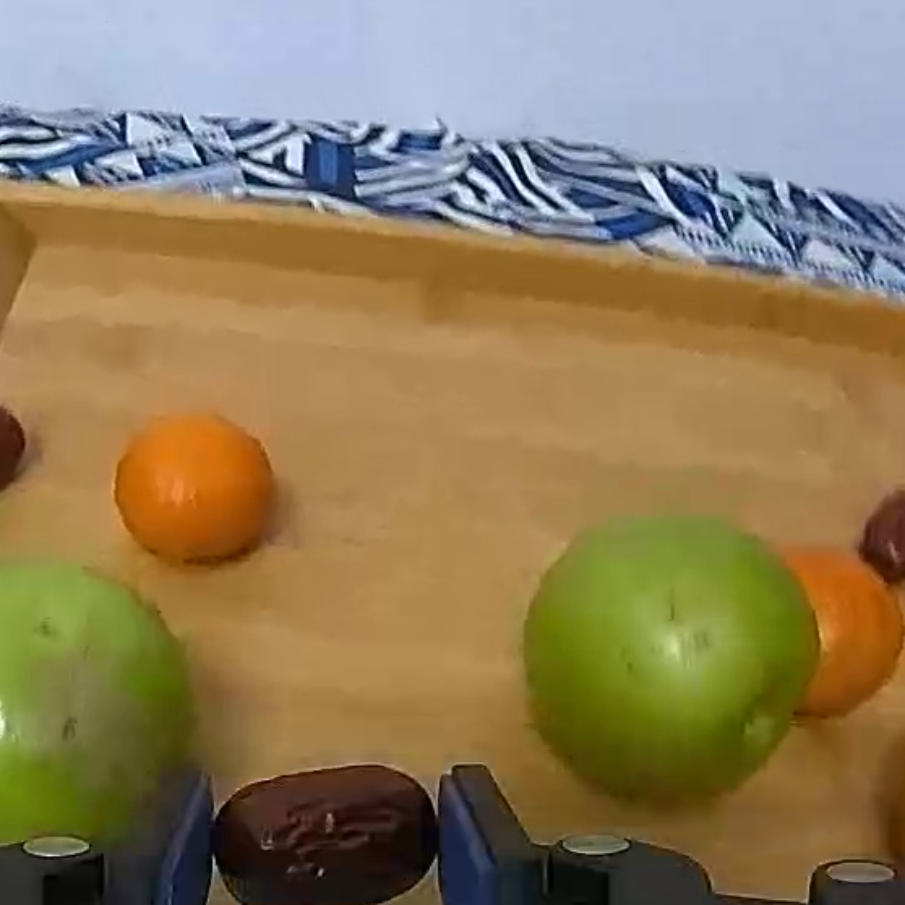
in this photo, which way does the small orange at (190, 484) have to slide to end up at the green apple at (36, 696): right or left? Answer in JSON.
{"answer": "left"}
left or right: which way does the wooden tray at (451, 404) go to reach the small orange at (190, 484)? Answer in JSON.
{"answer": "left"}
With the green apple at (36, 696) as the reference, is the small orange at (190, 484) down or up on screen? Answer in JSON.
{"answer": "up"}
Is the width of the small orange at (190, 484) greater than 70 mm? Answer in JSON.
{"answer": false}
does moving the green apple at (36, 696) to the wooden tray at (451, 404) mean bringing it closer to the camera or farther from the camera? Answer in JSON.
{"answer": "farther"}
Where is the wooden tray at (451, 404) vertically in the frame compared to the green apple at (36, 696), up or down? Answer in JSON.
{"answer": "up"}
